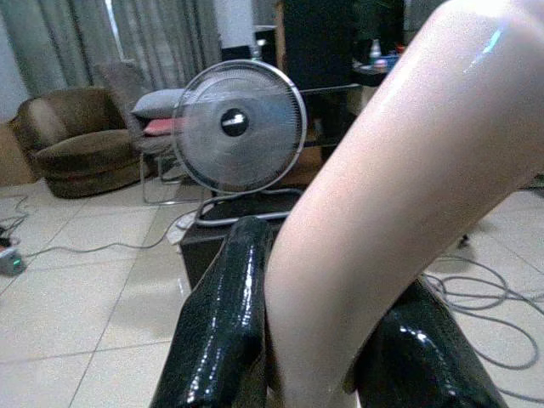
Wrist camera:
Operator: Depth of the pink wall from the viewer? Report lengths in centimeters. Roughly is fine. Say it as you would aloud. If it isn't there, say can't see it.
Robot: can't see it
